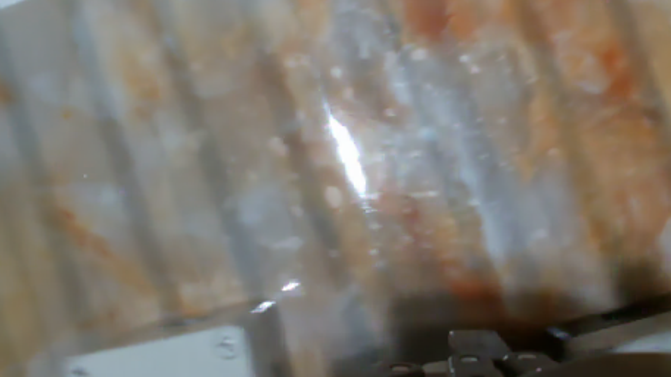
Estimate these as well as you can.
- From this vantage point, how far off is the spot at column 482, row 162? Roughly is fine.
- 34 cm.
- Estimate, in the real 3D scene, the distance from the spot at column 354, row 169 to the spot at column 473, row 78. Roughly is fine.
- 8 cm.
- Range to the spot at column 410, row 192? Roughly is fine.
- 35 cm.
